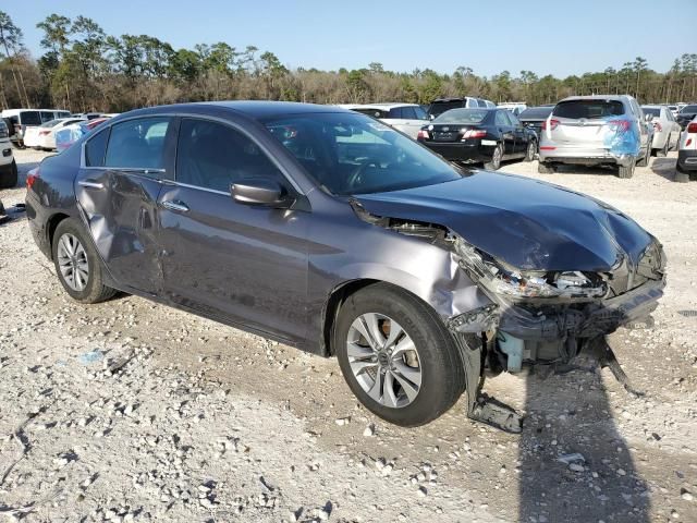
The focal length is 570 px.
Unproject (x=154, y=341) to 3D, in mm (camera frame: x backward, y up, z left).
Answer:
(-4328, -607, 1475)

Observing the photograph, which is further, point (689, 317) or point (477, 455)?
point (689, 317)

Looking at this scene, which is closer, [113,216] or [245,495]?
[245,495]

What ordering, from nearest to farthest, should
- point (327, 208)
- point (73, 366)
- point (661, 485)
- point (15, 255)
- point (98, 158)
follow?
point (661, 485), point (327, 208), point (73, 366), point (98, 158), point (15, 255)

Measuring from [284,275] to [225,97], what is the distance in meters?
59.2

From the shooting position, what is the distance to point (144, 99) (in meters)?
54.2

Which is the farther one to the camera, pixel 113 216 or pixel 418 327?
pixel 113 216

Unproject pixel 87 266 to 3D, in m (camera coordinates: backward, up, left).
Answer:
(-4.80, -0.04, 2.19)

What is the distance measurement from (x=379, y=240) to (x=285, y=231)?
2.05 ft

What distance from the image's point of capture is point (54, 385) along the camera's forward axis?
3.69 m

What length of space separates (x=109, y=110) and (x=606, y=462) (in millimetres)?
55930

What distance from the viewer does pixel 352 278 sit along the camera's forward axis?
3037 millimetres

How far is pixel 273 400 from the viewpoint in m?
3.46

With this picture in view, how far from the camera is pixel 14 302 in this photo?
5246 millimetres

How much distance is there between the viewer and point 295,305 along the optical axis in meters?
3.33

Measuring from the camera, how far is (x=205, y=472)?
2.80 meters

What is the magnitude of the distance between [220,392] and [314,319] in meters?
0.82

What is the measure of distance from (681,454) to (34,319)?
475 cm

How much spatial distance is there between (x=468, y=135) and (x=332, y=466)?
11380 mm

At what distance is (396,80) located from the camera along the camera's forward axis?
68.4 meters

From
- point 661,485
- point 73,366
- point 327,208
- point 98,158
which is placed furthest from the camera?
point 98,158

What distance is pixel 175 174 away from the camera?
12.9 ft

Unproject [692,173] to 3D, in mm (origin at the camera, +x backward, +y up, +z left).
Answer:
(-11719, 1801, -7057)
